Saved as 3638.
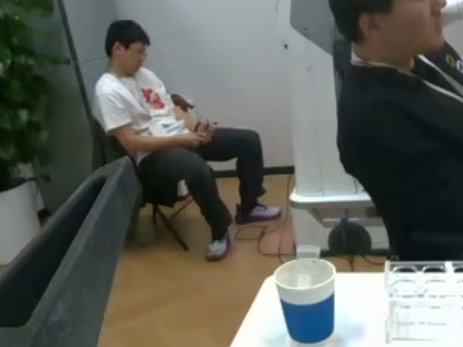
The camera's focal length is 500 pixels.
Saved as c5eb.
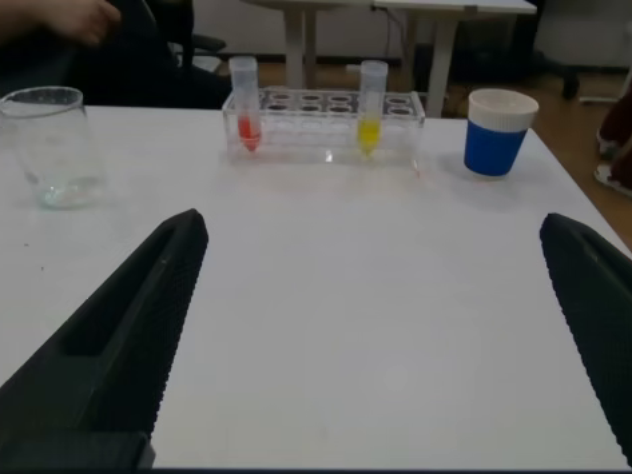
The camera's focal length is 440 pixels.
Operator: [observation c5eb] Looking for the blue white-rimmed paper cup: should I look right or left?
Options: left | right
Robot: right
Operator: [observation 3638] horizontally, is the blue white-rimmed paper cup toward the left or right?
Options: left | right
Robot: right
